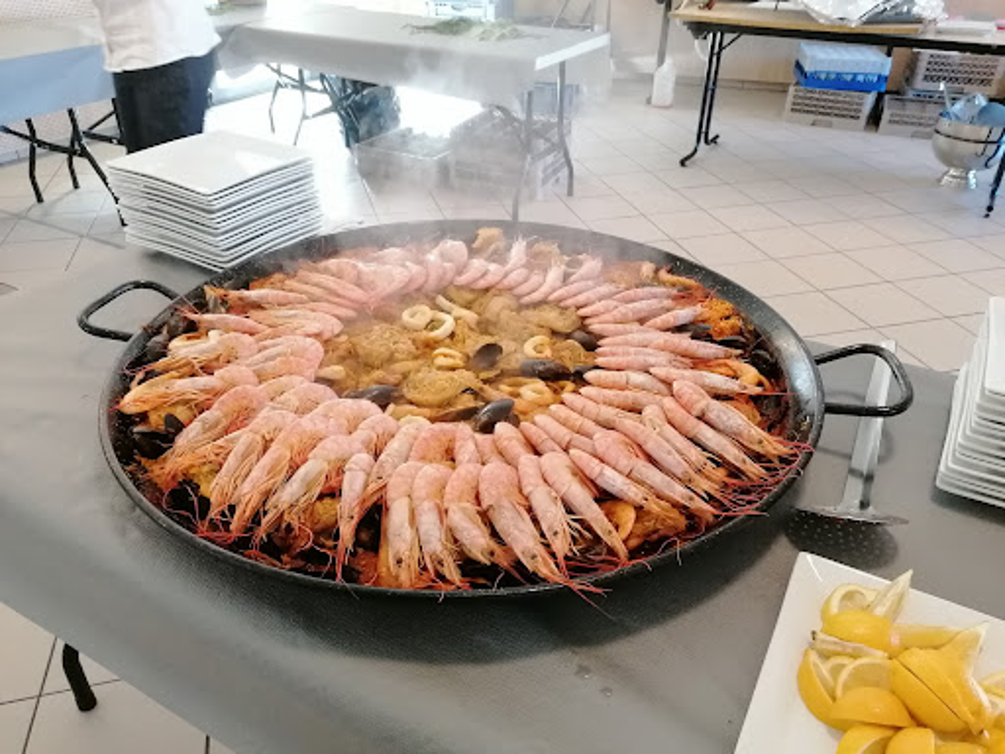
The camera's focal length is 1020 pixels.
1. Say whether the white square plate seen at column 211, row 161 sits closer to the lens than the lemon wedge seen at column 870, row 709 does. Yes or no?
No.
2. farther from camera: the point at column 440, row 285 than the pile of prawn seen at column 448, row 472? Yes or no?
Yes.
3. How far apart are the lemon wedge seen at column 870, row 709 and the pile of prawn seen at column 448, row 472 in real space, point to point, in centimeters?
41.3
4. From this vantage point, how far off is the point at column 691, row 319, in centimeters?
119.5
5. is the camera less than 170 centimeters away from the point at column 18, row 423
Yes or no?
Yes.
